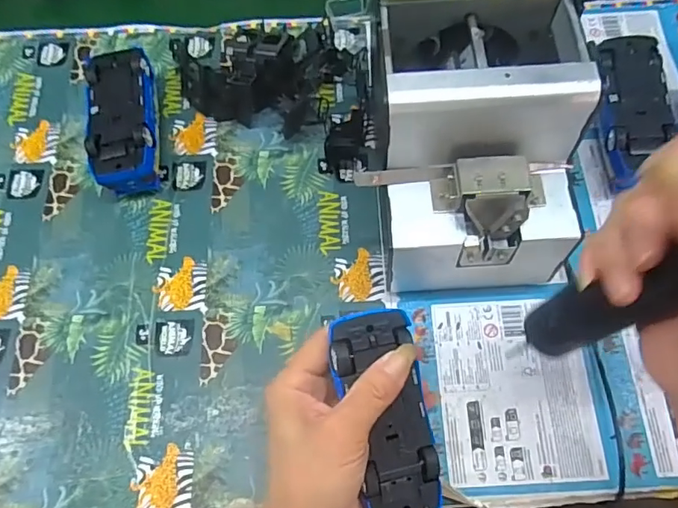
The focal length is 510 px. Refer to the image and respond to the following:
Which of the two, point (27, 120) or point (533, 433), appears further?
point (27, 120)

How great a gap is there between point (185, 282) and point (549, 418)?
0.29 metres

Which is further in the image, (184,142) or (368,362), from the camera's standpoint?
(184,142)

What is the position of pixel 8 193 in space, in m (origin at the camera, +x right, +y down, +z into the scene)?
(-0.282, -0.049, 0.460)

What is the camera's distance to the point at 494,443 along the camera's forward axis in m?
0.34

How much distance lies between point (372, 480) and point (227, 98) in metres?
0.33

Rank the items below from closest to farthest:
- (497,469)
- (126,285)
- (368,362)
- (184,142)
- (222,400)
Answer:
(368,362), (497,469), (222,400), (126,285), (184,142)

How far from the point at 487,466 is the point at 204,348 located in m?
0.22

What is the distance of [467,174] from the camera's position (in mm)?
318

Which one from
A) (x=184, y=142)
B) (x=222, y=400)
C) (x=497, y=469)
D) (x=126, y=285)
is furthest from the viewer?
(x=184, y=142)

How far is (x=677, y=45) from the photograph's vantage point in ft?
1.63

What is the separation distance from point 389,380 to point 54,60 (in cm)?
46.2

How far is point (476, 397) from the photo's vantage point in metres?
0.36

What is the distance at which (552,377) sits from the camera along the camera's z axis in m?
0.36

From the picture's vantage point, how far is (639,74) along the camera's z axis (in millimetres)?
420

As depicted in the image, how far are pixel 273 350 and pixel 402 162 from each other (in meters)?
0.17

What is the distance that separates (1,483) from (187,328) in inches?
6.30

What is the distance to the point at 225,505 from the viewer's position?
33.8 centimetres

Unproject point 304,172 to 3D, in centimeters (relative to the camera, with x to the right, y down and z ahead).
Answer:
(-2.9, -6.8, 45.2)

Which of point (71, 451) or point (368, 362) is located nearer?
point (368, 362)

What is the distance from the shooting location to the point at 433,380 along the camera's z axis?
36.5 centimetres

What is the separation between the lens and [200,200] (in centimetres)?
44.7

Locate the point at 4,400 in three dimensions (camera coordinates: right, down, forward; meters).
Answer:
(-0.244, 0.109, 0.379)
